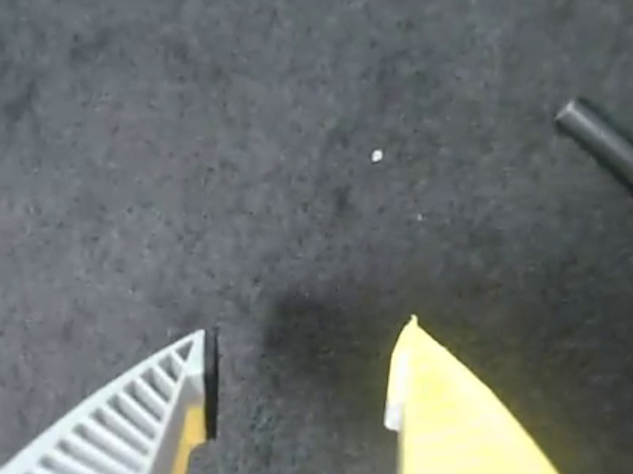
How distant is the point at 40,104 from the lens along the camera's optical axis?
5.36 inches

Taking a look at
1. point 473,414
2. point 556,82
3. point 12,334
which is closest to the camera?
point 473,414

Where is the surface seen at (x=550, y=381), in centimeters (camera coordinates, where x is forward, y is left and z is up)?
(12.7, -4.1, -2.6)

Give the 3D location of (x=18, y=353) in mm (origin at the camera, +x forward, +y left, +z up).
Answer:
(143, 64, -25)

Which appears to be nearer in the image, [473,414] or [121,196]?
[473,414]

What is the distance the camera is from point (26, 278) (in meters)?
0.14

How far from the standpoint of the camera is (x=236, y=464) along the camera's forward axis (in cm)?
13.8

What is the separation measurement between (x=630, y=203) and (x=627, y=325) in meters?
0.02

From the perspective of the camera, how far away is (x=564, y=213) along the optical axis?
0.404 feet

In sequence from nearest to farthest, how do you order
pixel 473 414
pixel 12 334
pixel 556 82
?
pixel 473 414
pixel 556 82
pixel 12 334

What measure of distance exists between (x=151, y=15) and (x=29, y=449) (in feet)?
0.27

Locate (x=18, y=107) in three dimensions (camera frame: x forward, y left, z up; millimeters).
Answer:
(137, 61, 27)

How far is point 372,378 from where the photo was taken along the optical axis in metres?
0.13

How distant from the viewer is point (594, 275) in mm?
124

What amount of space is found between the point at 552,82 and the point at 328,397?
6.9cm

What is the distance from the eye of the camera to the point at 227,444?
5.44 inches

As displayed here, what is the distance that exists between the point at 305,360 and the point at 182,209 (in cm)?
3.8

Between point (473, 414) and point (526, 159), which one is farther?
point (526, 159)

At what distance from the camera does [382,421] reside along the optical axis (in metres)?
0.13

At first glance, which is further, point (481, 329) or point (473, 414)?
point (481, 329)

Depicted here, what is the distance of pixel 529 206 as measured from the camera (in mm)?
124

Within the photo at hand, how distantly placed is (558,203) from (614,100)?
19 mm

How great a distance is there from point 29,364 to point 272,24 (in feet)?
0.29
